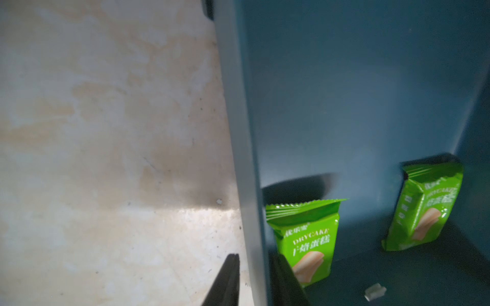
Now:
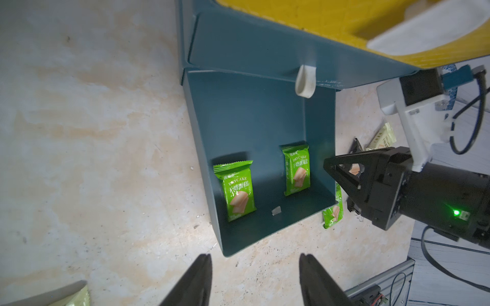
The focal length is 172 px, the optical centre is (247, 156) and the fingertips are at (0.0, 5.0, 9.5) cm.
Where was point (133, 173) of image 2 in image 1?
[104, 212]
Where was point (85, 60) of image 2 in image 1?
out of view
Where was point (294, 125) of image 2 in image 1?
[442, 122]
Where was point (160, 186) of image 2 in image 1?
[158, 232]
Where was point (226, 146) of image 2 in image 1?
[294, 166]
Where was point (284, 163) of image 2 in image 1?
[400, 196]
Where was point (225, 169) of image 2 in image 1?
[290, 214]
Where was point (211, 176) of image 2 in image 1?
[262, 221]
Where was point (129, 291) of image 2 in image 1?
out of view
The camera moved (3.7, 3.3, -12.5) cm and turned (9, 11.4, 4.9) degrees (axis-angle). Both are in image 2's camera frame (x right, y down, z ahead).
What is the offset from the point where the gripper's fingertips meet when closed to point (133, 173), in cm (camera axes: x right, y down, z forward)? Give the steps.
In image 1: (104, 212)
Lens distortion: small
Corrected for the turn = (104, 212) rotated by (-9, -11.4, -4.9) degrees = (25, 280)
Disparity in x = 25 - 133 = -108 px
Pixels from centre = 25 - 247 = -222 px
Depth = (focal length · move right - pixels from centre · move ahead) / disparity = (172 · 3.7 - (-222) · (-12.5)) / (-108) = (636.4 - 2775) / (-108) = -2138.6 / (-108) = 19.8 cm
Right of the camera ≈ -13.2 cm
Down from the camera ≈ 1.8 cm
Offset = (right, down, depth) - fingertips = (-13.2, 1.8, 19.8) - (0.0, 5.0, 9.5) = (-13.2, -3.2, 10.3) cm
Between the fingers? no
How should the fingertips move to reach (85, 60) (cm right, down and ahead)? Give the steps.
In image 1: out of view, so can't triangulate
Estimated depth ≈ 16.6 cm
Right of the camera ≈ -15.7 cm
Down from the camera ≈ -8.8 cm
Offset = (right, down, depth) - fingertips = (-15.7, -8.8, 16.6) - (0.0, 5.0, 9.5) = (-15.7, -13.8, 7.1) cm
Between the fingers? no
